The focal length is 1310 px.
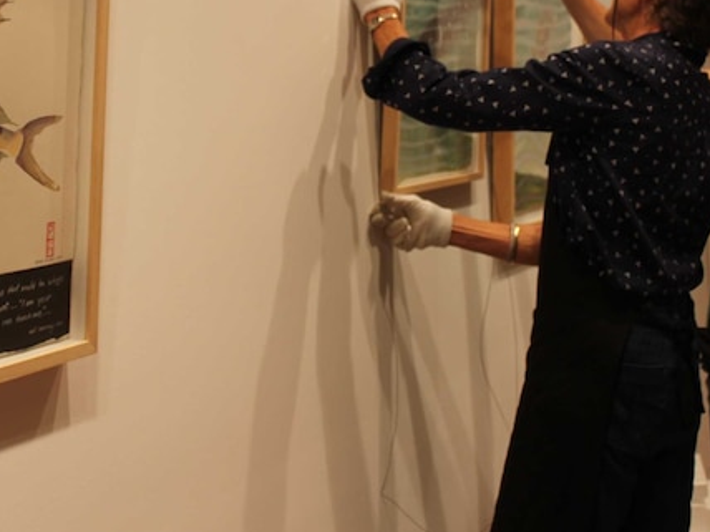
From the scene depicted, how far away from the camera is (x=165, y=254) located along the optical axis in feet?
5.86

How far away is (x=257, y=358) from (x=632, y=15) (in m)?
0.88

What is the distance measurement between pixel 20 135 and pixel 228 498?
76cm

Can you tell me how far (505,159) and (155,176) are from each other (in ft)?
3.95

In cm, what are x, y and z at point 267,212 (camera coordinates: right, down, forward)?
(-14, -8, 203)

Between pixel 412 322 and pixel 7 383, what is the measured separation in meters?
1.12

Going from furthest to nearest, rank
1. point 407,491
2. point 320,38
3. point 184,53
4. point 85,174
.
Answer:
point 407,491
point 320,38
point 184,53
point 85,174

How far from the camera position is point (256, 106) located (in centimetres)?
198

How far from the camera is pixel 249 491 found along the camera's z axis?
2.04 meters

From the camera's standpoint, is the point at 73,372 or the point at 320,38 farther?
the point at 320,38

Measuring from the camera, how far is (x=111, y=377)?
1.71 meters

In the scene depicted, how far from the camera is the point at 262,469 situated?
2.07 meters

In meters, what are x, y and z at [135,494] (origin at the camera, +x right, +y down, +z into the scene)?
(-0.30, 0.31, 1.76)

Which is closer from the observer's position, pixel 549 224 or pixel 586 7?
pixel 549 224

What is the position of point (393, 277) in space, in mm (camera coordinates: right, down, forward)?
(72, 21, 2439)

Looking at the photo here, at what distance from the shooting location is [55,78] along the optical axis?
1461 millimetres

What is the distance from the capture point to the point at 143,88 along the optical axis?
1.71 metres

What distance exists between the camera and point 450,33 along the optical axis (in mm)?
2513

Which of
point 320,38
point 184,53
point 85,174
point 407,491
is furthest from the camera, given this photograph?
point 407,491

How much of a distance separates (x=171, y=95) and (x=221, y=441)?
1.73 ft

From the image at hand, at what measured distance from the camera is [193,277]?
1.85m

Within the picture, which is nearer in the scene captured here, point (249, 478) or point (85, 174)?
point (85, 174)

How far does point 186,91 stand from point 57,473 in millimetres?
550
